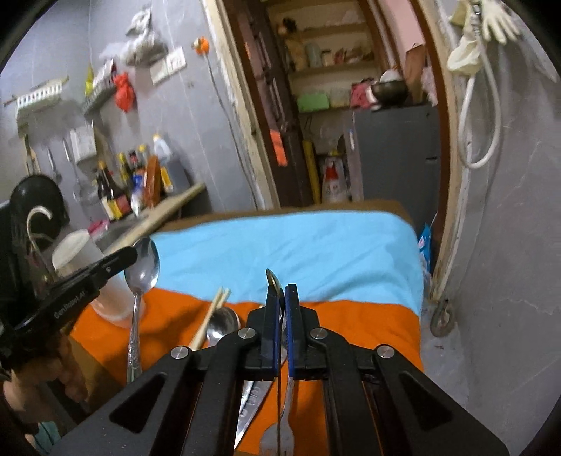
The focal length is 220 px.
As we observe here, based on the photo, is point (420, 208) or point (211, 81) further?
point (420, 208)

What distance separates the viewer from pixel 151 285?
7.30 inches

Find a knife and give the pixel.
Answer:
(252, 403)

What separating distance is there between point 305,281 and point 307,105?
1682 millimetres

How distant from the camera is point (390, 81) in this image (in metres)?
0.767

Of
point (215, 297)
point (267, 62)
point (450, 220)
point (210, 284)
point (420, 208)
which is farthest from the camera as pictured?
point (267, 62)

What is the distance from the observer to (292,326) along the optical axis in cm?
8.4

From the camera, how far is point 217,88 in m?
0.570

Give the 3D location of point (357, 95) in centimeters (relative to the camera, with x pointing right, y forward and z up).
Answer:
(56.5, 123.7, 99.0)

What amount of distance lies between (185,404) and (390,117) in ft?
3.484

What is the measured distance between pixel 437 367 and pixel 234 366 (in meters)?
0.999

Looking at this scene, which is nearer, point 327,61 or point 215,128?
point 215,128

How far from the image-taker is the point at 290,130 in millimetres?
1324

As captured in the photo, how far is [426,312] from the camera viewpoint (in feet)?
2.701

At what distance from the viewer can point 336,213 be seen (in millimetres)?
296

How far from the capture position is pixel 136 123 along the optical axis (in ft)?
2.266

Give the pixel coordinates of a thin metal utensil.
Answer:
(274, 281)

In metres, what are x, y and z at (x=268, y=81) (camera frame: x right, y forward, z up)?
(-0.069, 1.165, 1.005)

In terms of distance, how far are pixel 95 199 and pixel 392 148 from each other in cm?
140.1
